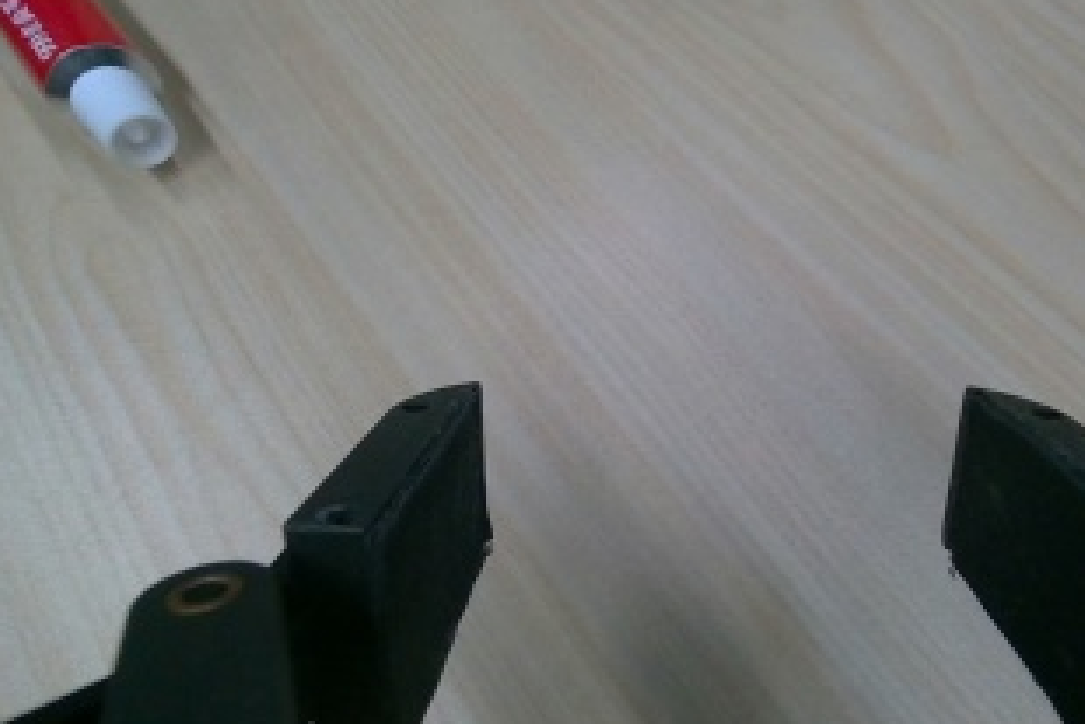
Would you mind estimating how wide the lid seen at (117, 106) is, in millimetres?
14 mm
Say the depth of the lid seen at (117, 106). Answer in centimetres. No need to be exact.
15 cm
